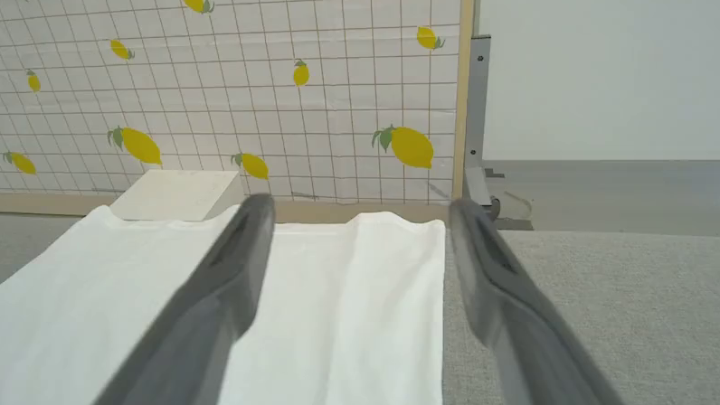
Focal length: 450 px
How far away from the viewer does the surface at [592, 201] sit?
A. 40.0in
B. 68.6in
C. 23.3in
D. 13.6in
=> A
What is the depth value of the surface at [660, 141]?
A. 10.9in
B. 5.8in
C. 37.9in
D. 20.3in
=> C
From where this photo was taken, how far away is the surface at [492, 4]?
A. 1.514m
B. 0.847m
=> B
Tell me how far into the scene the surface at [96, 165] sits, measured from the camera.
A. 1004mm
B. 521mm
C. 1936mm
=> A
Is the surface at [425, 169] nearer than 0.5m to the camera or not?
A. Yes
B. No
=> B
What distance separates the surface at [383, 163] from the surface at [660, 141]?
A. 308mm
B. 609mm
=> B
